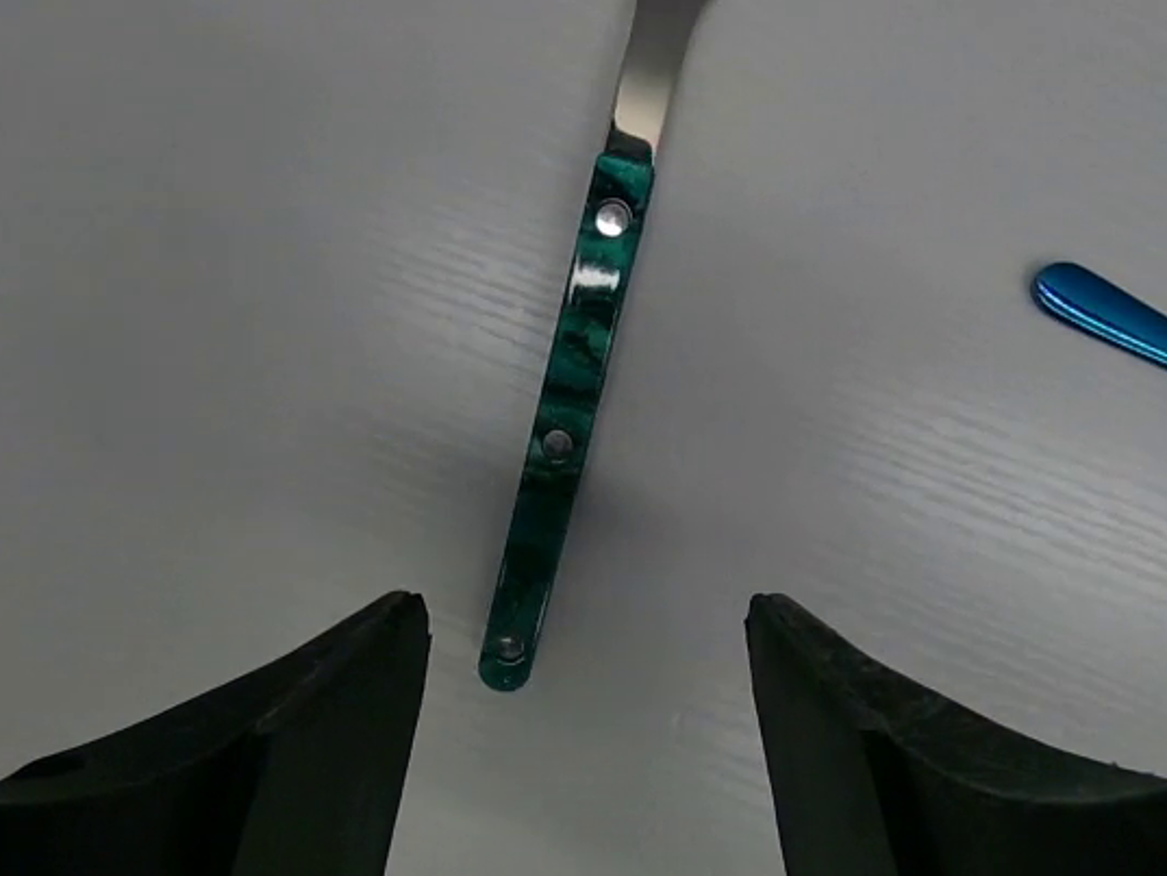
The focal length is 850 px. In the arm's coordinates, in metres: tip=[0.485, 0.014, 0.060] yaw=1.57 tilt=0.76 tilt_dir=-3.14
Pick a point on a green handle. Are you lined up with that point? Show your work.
Green handle: pixel (622, 179)
Where the gripper would land if lowered vertically: (591, 569)
Offset right in the picture ≈ 0.008 m
Offset up in the picture ≈ 0.079 m
Picture right, in the arm's axes = (cos(yaw), sin(yaw)) = (cos(1.57), sin(1.57)) = (0.001, 1.000)
Picture up, in the arm's axes = (-sin(yaw), cos(yaw)) = (-1.000, 0.001)
Move = offset right × picture right + offset up × picture up = 0.008 × (0.001, 1.000) + 0.079 × (-1.000, 0.001) = (-0.079, 0.008) m
Goal = tip + move = (0.485, 0.014) + (-0.079, 0.008) = (0.406, 0.022) m
Length of the move = √((-0.079)² + 0.008²) = 0.079 m
Lined up (within 0.02 m)? 0.079 ≥ 0.02, so no
